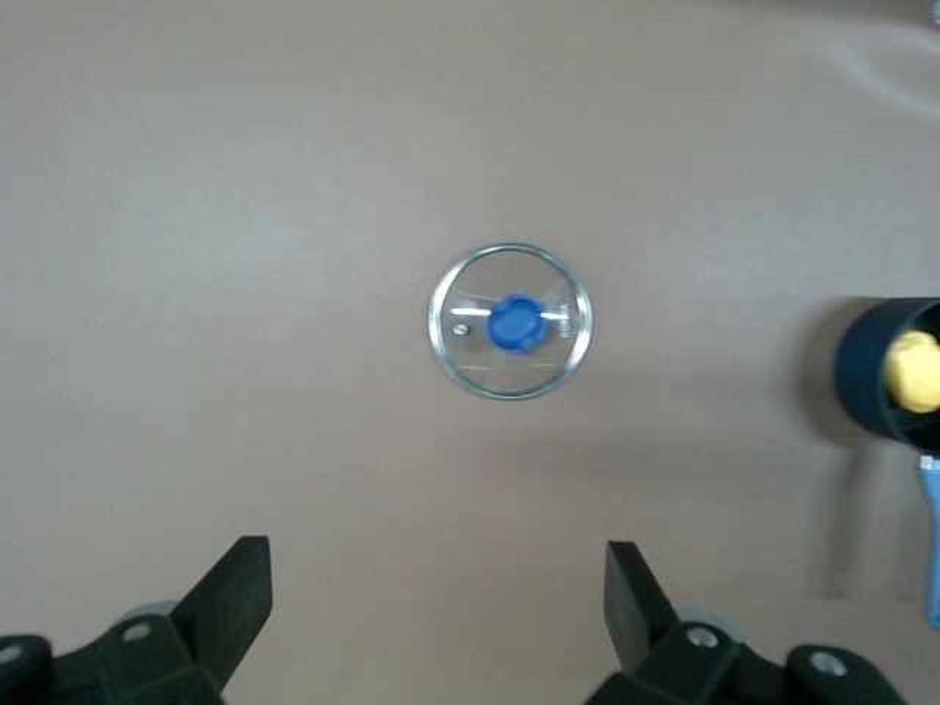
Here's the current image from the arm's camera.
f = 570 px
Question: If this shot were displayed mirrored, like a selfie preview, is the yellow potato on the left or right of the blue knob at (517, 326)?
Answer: left

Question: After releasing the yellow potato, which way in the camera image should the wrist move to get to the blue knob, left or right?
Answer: left

